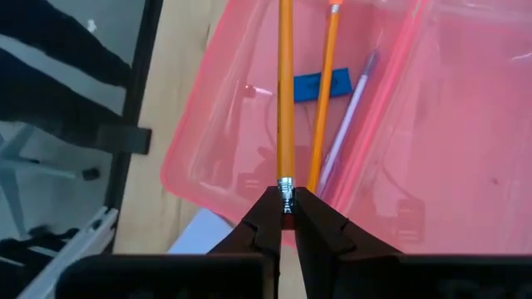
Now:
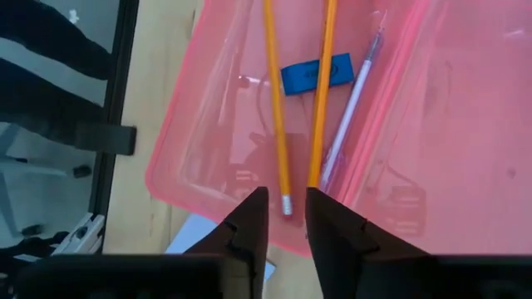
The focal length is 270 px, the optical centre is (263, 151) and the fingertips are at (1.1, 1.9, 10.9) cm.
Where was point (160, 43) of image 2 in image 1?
[177, 55]
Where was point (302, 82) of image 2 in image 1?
[305, 92]
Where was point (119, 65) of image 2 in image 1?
[138, 74]
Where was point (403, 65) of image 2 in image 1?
[396, 80]
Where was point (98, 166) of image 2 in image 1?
[114, 165]
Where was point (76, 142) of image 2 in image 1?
[97, 141]
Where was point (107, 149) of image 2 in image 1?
[124, 147]
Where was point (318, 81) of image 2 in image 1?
[320, 91]
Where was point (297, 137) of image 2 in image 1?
[299, 148]
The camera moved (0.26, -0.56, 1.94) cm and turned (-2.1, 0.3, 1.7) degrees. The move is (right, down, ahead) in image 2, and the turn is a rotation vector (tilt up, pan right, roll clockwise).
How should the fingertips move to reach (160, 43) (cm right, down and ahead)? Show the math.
Match in image 1: (177, 55)
Lens distortion: small
Without the rotation = (177, 55) rotated by (2.1, -0.3, -1.7) degrees = (171, 46)
Disparity in x = 171 - 160 = 11 px
Pixels from centre = 171 - 263 = -92 px
Depth = (focal length * move right - pixels from centre * move ahead) / disparity = (270 * 0.26 - (-92) * 1.94) / 11 = (70.2 - (-178.48)) / 11 = 248.68 / 11 = 22.6 cm
Right of the camera = (x - centre x) * depth / focal length = (160 - 263) * 22.6 / 270 = -8.6 cm
Down from the camera = (y - centre y) * depth / focal length = (43 - 151) * 22.6 / 270 = -9.0 cm
From the fingertips = (right, down, depth) - fingertips = (-8.6, -9.0, 22.6) - (1.1, 1.9, 10.9) = (-9.7, -10.9, 11.7) cm
Would the fingertips close on that exact spot? no
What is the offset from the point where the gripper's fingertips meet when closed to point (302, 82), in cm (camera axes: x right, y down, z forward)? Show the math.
Match in image 1: (305, 92)
Lens distortion: small
Without the rotation = (305, 92) rotated by (2.1, -0.3, -1.7) degrees = (302, 80)
Disparity in y = 80 - 82 = -2 px, too small to triangulate
Depth ~ 19.3 cm
Right of the camera = (x - centre x) * depth / focal length = (302 - 263) * 19.3 / 270 = 2.8 cm
Down from the camera = (y - centre y) * depth / focal length = (82 - 151) * 19.3 / 270 = -4.9 cm
From the fingertips = (right, down, depth) - fingertips = (2.8, -4.9, 19.3) - (1.1, 1.9, 10.9) = (1.7, -6.8, 8.4) cm
Would the fingertips close on that exact spot? no
